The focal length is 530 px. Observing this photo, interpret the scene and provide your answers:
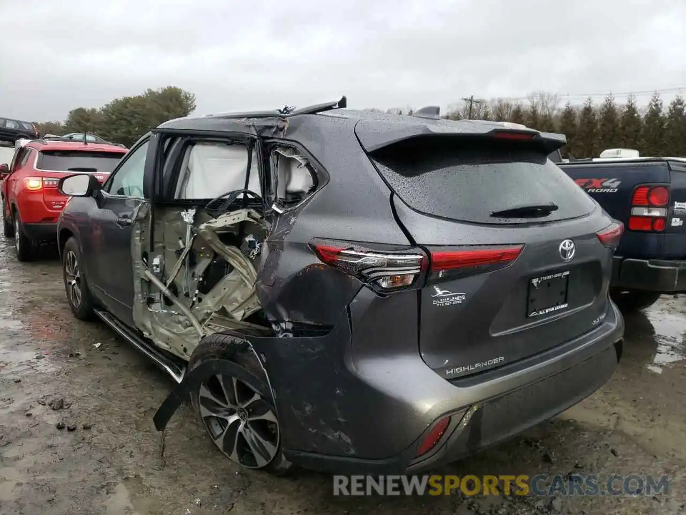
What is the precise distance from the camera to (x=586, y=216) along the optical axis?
103 inches

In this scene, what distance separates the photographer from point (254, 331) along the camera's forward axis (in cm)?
239

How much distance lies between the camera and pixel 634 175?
415 cm

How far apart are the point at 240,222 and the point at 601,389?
2.78 meters

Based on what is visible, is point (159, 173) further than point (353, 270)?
Yes

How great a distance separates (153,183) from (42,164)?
4.88 m

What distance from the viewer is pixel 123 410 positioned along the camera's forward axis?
11.0 feet

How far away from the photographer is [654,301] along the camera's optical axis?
17.5 ft

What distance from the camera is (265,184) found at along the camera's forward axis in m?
2.65

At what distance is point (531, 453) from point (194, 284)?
2.23m

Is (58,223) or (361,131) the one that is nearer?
(361,131)

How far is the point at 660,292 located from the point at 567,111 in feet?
149

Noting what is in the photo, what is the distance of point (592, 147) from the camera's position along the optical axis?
141ft

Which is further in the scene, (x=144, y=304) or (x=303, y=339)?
(x=144, y=304)

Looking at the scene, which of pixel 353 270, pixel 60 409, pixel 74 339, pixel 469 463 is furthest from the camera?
pixel 74 339

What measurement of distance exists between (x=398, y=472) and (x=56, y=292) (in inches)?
220

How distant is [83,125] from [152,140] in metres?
53.6

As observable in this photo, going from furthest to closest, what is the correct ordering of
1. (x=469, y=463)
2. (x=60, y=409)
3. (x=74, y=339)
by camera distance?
(x=74, y=339) > (x=60, y=409) > (x=469, y=463)

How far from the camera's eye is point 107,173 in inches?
290

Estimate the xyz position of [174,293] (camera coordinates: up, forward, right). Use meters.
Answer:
(-0.24, 3.55, -1.14)

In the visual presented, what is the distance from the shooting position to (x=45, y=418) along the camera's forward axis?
3.21 m

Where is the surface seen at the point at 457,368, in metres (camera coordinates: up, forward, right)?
(-0.43, 2.04, 0.45)

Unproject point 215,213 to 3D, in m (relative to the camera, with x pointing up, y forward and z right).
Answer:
(0.26, 3.15, -0.76)
